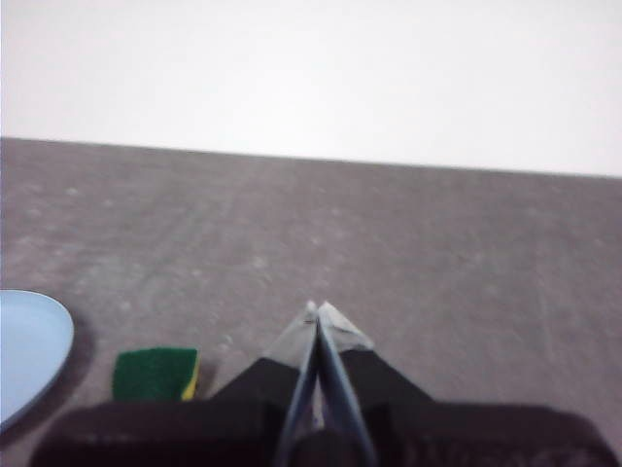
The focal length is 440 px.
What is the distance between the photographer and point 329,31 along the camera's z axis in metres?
0.73

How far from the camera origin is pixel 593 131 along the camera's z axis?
0.75m

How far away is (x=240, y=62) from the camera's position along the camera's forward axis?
0.77m

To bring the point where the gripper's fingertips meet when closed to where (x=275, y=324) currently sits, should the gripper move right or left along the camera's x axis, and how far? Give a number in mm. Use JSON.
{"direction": "left", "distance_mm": 45}

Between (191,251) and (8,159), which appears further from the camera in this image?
(8,159)

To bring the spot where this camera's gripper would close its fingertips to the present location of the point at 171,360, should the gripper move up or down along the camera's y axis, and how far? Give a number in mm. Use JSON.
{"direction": "down", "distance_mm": 82}

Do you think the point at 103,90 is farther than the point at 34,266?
Yes

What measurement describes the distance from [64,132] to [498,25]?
0.83m

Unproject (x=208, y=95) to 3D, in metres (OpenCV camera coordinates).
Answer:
(-0.203, -0.251, 0.810)

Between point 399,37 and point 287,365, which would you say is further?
point 399,37

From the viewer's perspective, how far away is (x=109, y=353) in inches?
16.64

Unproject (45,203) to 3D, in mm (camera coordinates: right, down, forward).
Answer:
(-417, -43, 672)

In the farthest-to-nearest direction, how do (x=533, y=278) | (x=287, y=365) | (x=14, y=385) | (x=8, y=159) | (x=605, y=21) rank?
(x=8, y=159) > (x=605, y=21) > (x=533, y=278) > (x=14, y=385) > (x=287, y=365)

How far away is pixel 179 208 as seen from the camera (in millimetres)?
665

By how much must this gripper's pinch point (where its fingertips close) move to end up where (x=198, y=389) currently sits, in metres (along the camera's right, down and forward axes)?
(-0.106, 0.113, 0.254)

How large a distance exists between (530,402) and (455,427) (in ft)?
1.26

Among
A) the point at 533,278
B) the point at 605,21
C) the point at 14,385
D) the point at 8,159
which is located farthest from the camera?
the point at 8,159

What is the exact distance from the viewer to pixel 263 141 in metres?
0.84

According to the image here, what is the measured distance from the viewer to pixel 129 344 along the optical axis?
43.3 centimetres

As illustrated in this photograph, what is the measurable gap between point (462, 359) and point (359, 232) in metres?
0.24

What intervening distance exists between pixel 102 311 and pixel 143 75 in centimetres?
51.0

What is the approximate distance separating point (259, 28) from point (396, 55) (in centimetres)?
23.3

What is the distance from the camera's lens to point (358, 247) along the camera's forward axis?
581mm

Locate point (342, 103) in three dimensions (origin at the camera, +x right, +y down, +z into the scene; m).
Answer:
(0.043, -0.230, 0.782)

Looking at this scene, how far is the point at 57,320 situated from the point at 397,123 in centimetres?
60.2

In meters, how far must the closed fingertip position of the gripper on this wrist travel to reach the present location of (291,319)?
0.34

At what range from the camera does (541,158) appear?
782mm
